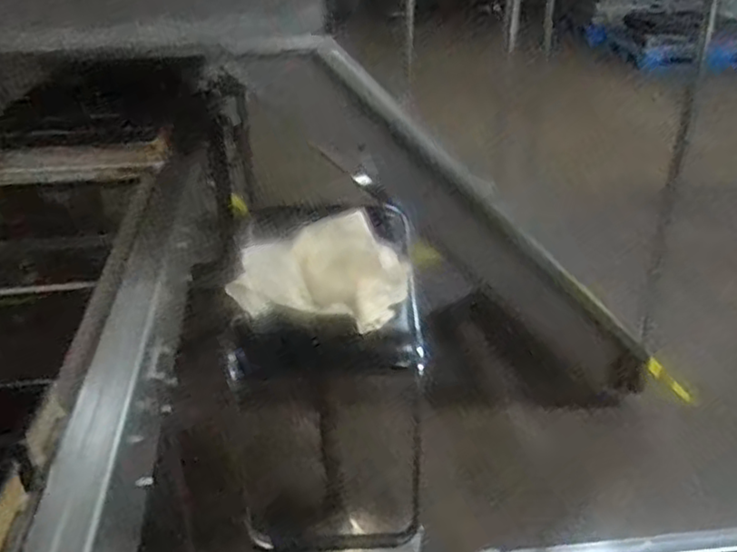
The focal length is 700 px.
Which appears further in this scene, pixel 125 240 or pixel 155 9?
pixel 155 9

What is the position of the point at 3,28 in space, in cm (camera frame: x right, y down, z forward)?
(-68.5, -46.4, 131.3)

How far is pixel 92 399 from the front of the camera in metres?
0.78

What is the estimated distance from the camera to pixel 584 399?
184.5 centimetres

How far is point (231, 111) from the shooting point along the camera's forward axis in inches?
59.41

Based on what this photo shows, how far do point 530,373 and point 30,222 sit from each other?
1.25m

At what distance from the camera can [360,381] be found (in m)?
1.61

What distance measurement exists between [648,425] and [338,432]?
2.757ft

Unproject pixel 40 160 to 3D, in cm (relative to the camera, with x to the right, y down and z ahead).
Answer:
(-65.1, -23.0, 139.0)

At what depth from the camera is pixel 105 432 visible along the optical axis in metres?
0.73

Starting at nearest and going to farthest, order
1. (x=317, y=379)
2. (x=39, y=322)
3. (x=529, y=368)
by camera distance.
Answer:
(x=39, y=322), (x=317, y=379), (x=529, y=368)

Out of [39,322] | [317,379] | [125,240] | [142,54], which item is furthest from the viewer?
[317,379]

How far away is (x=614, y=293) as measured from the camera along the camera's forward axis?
5.722ft

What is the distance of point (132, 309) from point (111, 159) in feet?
2.07

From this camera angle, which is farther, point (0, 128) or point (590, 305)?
point (590, 305)

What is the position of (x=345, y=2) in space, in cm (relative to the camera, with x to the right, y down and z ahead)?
(-4.5, -53.4, 136.8)

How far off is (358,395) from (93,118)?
82.6cm

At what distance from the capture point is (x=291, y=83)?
1453 millimetres

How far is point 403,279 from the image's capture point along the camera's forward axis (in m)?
1.32

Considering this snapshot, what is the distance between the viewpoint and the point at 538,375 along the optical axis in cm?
185.4

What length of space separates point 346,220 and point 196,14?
0.51 meters

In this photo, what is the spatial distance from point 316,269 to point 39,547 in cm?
78.4

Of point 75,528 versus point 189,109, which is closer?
point 75,528
